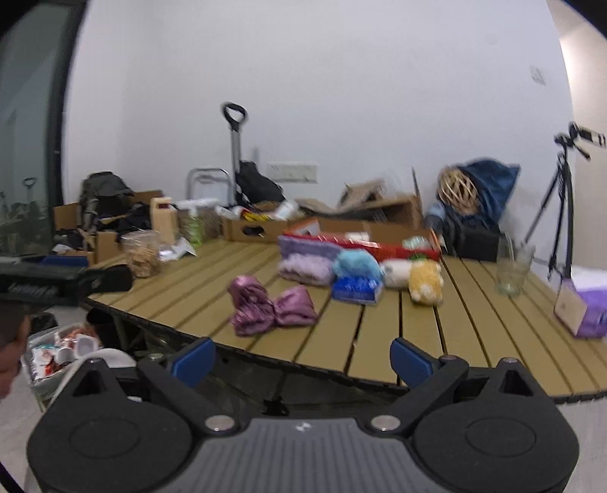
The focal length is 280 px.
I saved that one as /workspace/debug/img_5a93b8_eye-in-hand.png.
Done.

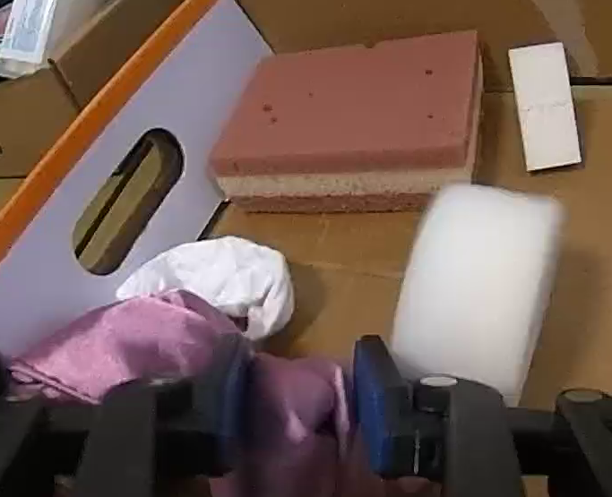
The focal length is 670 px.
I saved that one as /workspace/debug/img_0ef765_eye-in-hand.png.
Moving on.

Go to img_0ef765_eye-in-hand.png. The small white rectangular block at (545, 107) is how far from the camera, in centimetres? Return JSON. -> {"result_cm": 21.8}
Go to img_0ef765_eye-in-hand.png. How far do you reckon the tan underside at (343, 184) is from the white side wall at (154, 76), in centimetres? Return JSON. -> {"result_cm": 8.7}
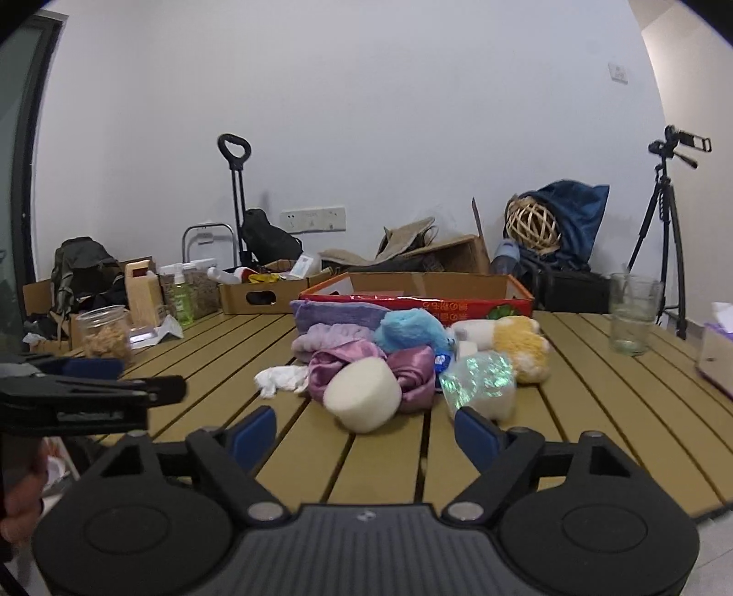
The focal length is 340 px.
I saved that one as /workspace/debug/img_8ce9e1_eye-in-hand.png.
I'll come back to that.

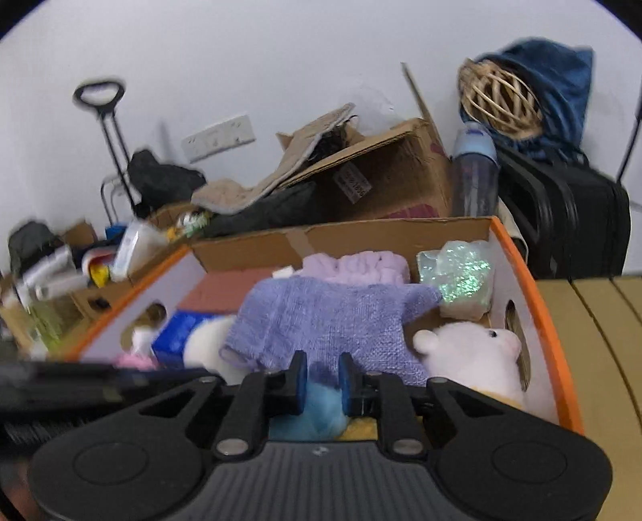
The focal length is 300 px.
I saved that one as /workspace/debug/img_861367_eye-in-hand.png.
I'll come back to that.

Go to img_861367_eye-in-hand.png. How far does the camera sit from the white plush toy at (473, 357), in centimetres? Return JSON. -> {"result_cm": 13.4}
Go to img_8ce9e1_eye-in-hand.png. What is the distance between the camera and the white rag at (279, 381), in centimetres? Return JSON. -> {"result_cm": 35.2}
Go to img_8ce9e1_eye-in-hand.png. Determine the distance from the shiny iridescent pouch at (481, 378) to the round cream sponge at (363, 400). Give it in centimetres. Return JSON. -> {"result_cm": 9.6}
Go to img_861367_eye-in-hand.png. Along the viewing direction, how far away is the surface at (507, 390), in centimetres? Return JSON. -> {"result_cm": 11.2}
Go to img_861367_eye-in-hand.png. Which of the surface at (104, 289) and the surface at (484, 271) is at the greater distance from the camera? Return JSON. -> {"result": "surface at (104, 289)"}
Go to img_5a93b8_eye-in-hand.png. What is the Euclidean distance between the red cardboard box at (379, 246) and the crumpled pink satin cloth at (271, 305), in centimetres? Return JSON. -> {"result_cm": 27.4}
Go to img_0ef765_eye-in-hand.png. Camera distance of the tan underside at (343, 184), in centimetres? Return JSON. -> {"result_cm": 24.2}
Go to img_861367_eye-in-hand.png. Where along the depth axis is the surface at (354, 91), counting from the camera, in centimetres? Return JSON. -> {"result_cm": 63.8}
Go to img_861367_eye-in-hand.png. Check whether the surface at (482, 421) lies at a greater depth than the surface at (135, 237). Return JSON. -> {"result": false}
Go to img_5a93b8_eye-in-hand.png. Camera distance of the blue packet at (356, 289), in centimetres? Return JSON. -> {"result_cm": 44.5}
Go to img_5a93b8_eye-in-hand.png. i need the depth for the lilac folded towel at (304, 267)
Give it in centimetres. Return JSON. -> {"result_cm": 50.3}
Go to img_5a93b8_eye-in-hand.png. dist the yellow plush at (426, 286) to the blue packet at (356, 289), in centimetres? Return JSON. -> {"result_cm": 11.3}
